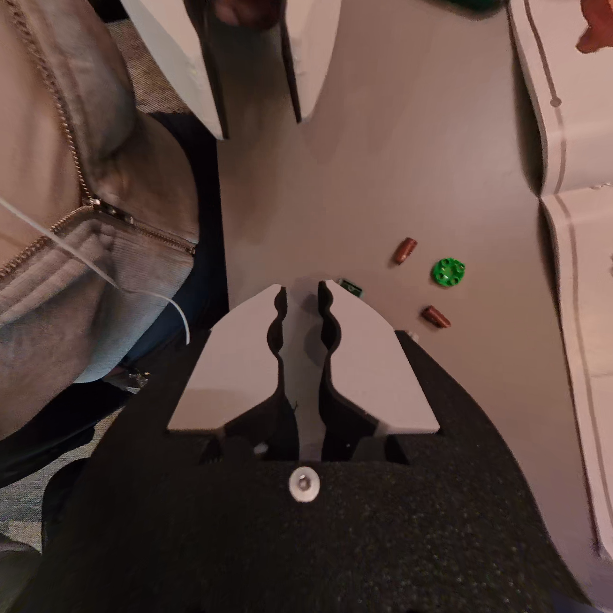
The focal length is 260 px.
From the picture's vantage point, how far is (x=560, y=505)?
141mm

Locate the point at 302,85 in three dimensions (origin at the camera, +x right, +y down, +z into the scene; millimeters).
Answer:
(-1, -74, 86)

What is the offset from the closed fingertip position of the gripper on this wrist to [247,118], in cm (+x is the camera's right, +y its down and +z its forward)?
(-3.5, -10.6, 1.6)

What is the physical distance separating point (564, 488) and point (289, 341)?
0.171 m

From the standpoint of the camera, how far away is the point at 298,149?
0.510 feet

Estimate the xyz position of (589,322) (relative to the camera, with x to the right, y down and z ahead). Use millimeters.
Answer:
(150, 9, 136)

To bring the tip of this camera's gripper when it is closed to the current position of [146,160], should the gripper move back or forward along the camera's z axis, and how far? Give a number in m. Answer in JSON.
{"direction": "forward", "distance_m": 0.064}

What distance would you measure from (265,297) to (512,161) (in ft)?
0.500

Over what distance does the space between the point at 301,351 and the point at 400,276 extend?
74 mm

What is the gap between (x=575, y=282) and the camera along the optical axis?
135 mm

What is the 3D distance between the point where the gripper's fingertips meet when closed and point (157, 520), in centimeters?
11.2

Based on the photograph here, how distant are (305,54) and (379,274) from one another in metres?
0.102

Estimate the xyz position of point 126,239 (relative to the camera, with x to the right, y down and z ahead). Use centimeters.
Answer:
(-13.1, -4.9, 18.7)

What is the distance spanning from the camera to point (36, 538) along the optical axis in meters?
1.024

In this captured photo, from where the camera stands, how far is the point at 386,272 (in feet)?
0.493

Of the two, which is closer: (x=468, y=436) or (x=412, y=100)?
(x=468, y=436)

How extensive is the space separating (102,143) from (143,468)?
18.2cm

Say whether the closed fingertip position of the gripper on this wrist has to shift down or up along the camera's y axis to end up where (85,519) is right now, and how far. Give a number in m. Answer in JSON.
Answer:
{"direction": "down", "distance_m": 0.050}

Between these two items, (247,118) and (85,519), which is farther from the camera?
(247,118)

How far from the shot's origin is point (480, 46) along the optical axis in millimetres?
140

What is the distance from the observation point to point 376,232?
0.494ft

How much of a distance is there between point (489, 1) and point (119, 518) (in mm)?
255

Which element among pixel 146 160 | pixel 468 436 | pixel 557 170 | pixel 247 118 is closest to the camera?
pixel 468 436

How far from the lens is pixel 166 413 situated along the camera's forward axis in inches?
2.59

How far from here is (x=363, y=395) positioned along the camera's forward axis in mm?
71

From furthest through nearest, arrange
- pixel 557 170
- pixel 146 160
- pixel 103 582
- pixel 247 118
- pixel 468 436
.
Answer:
pixel 146 160, pixel 247 118, pixel 557 170, pixel 468 436, pixel 103 582

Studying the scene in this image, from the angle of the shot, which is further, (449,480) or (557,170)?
(557,170)
